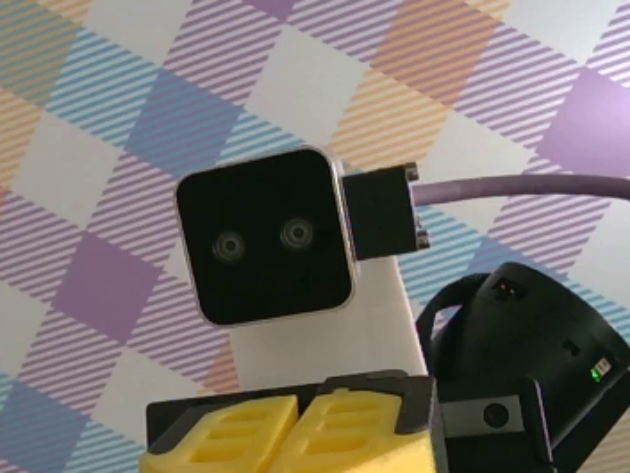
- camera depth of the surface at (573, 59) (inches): 27.5
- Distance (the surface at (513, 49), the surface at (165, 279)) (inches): 15.5
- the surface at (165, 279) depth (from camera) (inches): 27.2
